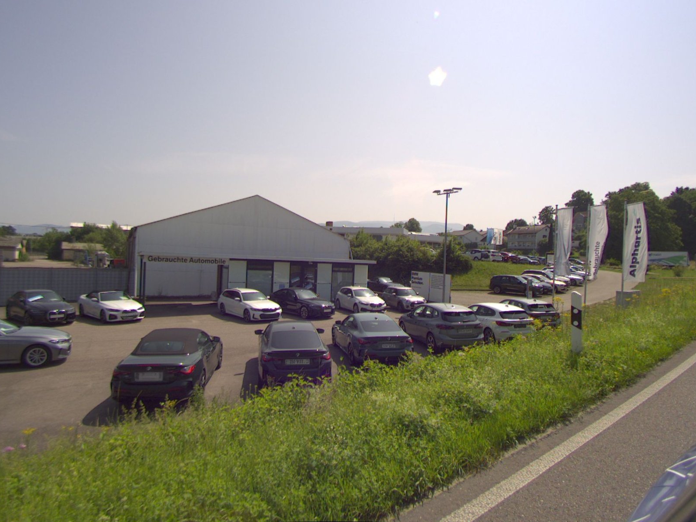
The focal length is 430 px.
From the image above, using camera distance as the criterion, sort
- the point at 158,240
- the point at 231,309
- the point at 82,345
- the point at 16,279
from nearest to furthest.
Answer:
the point at 82,345
the point at 231,309
the point at 16,279
the point at 158,240

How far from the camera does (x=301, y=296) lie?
82.8ft

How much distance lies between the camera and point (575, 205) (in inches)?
876

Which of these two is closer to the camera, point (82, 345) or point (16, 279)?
point (82, 345)

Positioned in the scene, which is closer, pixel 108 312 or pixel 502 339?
pixel 502 339

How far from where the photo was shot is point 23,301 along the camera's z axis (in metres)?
19.3

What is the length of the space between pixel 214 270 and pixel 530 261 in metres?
44.4

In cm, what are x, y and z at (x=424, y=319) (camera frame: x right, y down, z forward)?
(277, 204, 1588)

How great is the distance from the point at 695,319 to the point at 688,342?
276 centimetres

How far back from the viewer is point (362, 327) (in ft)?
43.2

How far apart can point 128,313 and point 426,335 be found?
13.9 m

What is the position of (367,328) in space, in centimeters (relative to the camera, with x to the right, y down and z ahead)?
(58, 193, 1295)

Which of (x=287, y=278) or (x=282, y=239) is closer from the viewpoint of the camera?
(x=287, y=278)

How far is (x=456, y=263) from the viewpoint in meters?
46.3

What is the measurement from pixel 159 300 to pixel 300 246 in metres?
11.8

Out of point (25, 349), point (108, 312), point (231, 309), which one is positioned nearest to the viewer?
point (25, 349)

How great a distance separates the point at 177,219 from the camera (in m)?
30.9

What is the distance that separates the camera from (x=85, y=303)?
2142 cm

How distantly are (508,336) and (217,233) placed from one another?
23.1m

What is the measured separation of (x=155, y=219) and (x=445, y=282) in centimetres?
2051

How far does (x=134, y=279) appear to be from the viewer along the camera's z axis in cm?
2803

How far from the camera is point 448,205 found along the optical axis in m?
27.8

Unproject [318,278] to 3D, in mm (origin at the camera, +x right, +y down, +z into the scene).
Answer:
(-2033, 1122, 29106)
